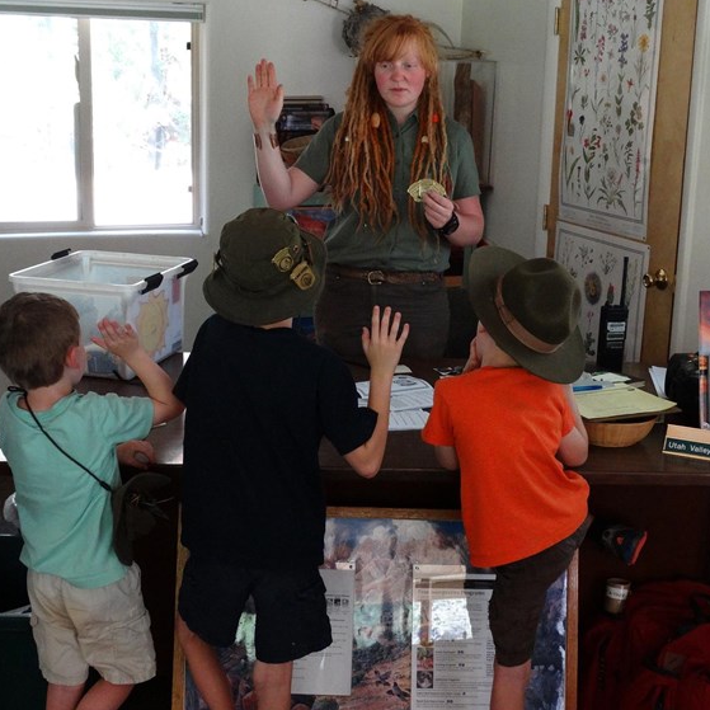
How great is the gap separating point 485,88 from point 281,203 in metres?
2.17

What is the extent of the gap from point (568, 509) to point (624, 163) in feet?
6.24

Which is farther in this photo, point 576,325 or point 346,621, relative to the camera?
point 346,621

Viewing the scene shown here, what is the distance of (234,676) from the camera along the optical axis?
95.3 inches

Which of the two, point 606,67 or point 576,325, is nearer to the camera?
point 576,325

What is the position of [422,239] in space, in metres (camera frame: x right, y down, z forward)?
(0.17, -0.30, 2.83)

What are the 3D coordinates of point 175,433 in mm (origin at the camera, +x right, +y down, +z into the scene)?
(-383, 168, 2364)

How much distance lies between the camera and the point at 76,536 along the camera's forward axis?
7.03 ft

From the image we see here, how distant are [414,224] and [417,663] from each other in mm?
1082

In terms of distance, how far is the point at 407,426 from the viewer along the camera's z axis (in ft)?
7.79

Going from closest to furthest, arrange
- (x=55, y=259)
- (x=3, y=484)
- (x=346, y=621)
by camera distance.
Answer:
(x=346, y=621)
(x=55, y=259)
(x=3, y=484)

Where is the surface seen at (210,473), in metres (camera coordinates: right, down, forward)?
(-0.26, 0.21, 1.99)

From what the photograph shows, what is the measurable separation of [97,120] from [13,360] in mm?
3190

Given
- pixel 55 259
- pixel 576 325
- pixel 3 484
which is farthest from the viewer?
pixel 3 484

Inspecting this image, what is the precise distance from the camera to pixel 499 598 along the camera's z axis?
216 centimetres

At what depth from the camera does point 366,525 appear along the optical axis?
2.42 m

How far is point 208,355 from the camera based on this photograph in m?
1.97

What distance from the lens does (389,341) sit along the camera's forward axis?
79.2 inches

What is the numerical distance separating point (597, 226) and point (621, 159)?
0.29 m

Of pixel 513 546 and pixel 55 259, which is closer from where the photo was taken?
pixel 513 546

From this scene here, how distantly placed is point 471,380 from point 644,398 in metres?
0.61

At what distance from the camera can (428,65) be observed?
2749 mm

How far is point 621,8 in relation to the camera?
364cm
